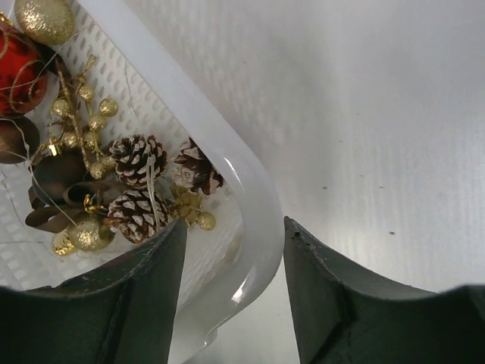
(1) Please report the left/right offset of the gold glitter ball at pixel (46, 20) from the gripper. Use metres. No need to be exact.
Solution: Left by 0.14 metres
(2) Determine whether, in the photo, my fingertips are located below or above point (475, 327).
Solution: Above
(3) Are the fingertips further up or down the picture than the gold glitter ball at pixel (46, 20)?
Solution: Down
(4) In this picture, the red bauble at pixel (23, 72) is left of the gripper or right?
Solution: Left
